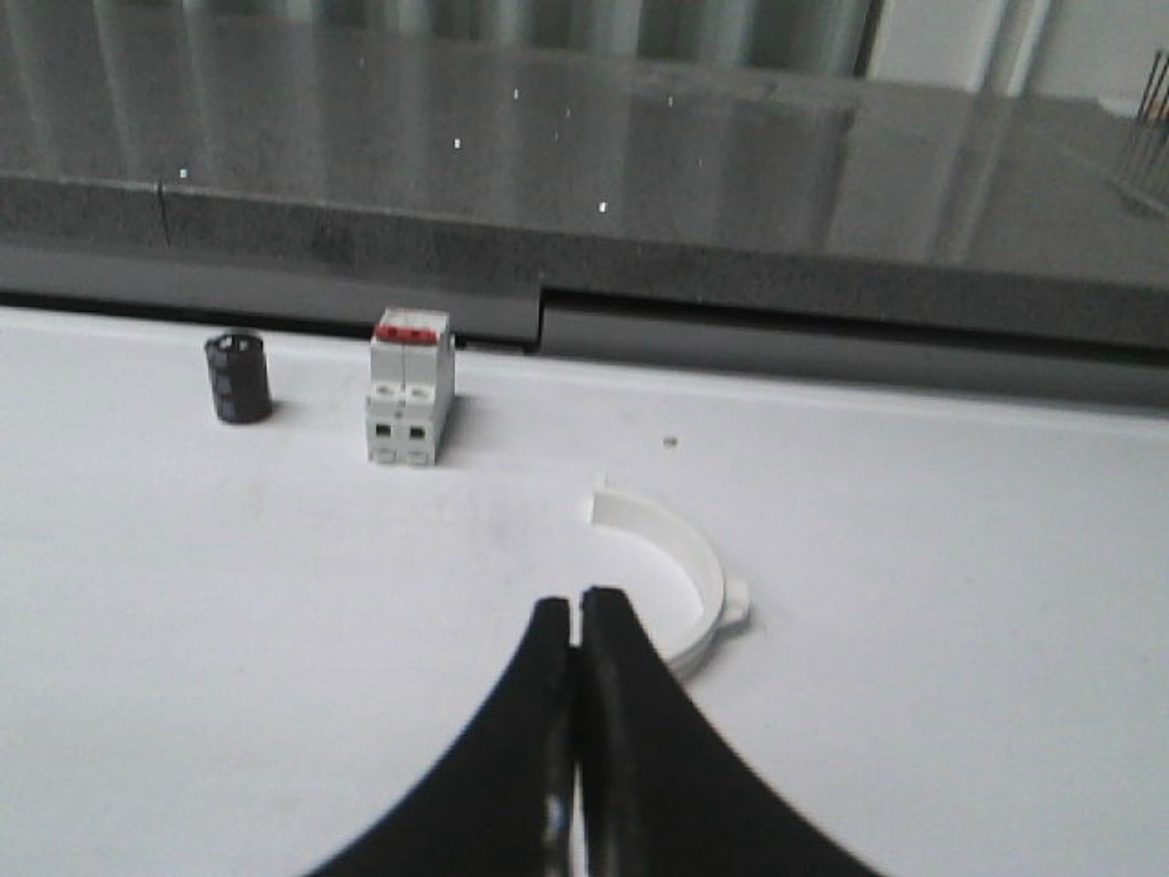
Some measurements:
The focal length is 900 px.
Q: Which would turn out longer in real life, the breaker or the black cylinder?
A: the breaker
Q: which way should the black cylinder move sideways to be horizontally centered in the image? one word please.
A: right
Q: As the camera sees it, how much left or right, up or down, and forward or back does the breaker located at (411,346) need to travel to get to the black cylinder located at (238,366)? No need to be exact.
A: left 9 centimeters / down 1 centimeter / forward 1 centimeter
